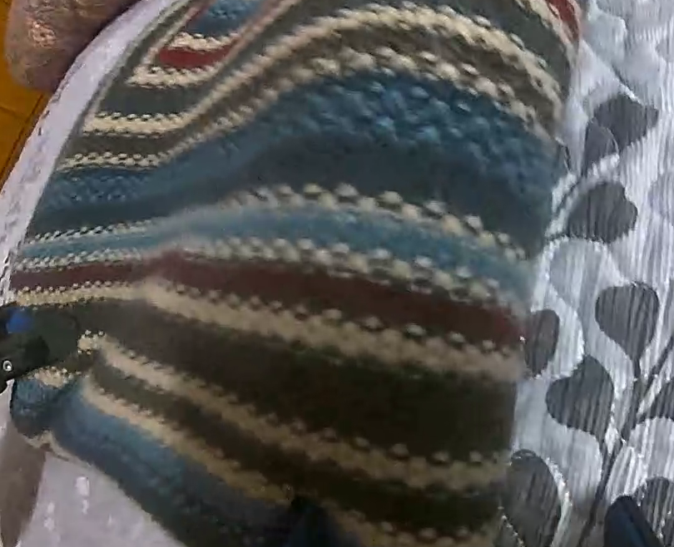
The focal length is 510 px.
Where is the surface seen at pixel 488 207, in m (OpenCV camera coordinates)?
(0.028, -0.013, 0.094)

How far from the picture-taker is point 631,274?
120 millimetres

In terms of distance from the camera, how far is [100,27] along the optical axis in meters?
0.80

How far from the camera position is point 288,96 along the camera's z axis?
0.12m

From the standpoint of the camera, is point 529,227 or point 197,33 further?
point 197,33

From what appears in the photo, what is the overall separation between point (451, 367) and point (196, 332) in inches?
2.75

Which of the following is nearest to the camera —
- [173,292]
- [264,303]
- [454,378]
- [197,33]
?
[454,378]

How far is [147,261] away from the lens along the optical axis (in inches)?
6.70

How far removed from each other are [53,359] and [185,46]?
0.483 ft

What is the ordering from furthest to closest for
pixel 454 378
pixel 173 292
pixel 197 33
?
pixel 197 33
pixel 173 292
pixel 454 378

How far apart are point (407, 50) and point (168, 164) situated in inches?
4.62

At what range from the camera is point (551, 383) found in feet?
0.41

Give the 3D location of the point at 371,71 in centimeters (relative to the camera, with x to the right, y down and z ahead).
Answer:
(0.5, -4.2, 10.2)

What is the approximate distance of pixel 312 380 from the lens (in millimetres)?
103

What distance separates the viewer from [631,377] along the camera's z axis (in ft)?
0.36

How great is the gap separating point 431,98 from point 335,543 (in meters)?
0.09

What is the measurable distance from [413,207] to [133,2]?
875 mm

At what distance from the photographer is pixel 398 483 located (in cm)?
9.4

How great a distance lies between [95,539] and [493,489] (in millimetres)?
250

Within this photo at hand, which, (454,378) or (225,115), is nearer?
(454,378)

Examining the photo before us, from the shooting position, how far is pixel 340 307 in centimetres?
9.9

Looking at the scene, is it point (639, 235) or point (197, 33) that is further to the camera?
point (197, 33)

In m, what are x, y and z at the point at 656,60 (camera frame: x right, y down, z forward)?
(0.103, -0.081, 0.143)
